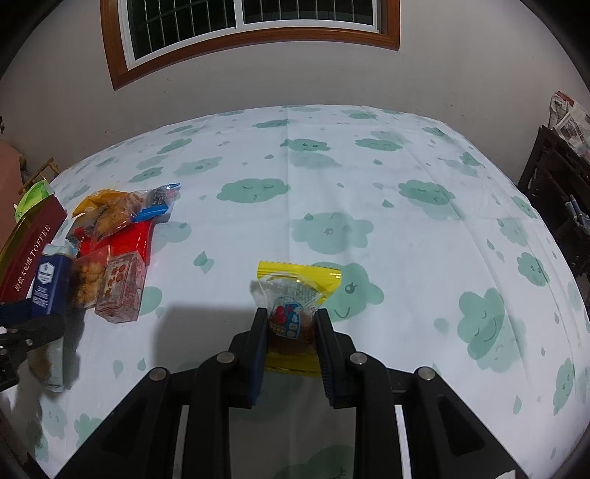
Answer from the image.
The spot at (433,280) is at a depth of fourteen centimetres.
The spot at (396,118) is at a depth of thirty-nine centimetres.
The spot at (298,217) is at a depth of nineteen centimetres.
The spot at (134,126) is at a depth of ninety-four centimetres.
The spot at (339,260) is at a depth of sixteen centimetres.
